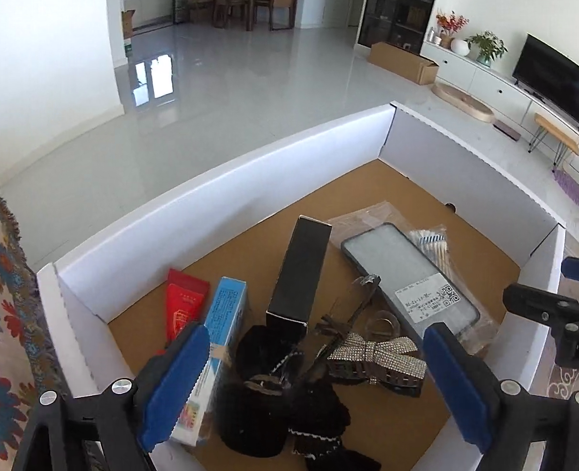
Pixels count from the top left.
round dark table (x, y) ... not found
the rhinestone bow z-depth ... 21.1 centimeters
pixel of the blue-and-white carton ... <221, 320>
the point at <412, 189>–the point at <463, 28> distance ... 287.0 centimeters
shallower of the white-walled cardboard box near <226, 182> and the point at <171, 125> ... the white-walled cardboard box near <226, 182>
